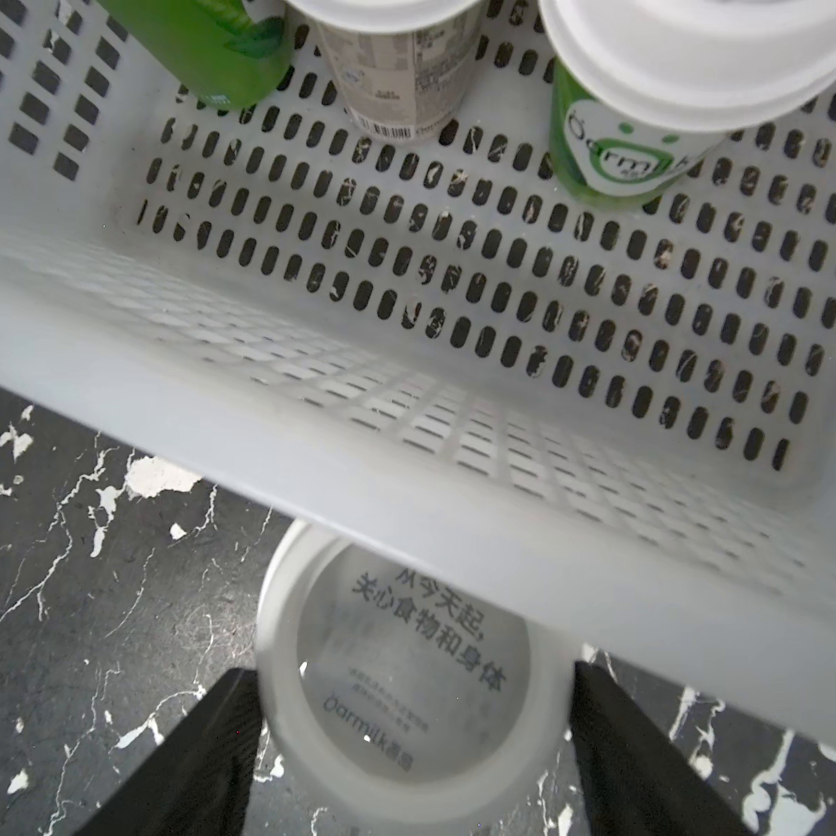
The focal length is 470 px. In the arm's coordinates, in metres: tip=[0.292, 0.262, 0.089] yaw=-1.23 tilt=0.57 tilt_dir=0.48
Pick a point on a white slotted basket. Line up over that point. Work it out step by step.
White slotted basket: at (731, 422)
Going straight down, the gripper lands at: (420, 678)
Gap right in the picture ≈ 0.101 m
Gap up in the picture ≈ 0.058 m
Picture right, in the arm's axes = (cos(yaw), sin(yaw)) = (cos(-1.23), sin(-1.23)) = (0.334, -0.942)
Picture up, in the arm's axes = (-sin(yaw), cos(yaw)) = (0.942, 0.334)
Move = gap right · picture right + gap up · picture up = 0.101 · (0.334, -0.942) + 0.058 · (0.942, 0.334) = (0.088, -0.076) m
Target = tip + move = (0.292, 0.262) + (0.088, -0.076) = (0.380, 0.186) m
Distance to move = √(0.088² + (-0.076)²) = 0.116 m
Lined up to begin with (within 0.02 m)? 0.116 ≥ 0.02, so no
